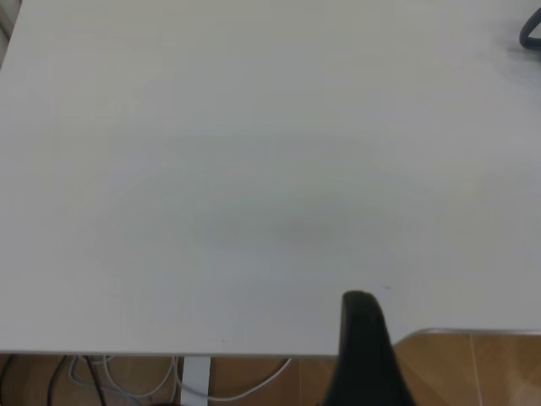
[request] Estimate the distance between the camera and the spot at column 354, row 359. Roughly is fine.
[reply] 0.10 m.
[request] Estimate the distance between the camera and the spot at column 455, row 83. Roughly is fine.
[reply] 0.57 m.
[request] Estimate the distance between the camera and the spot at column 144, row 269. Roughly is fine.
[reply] 0.48 m.
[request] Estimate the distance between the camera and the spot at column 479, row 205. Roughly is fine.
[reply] 0.50 m.
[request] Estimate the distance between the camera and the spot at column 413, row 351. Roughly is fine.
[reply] 1.30 m.
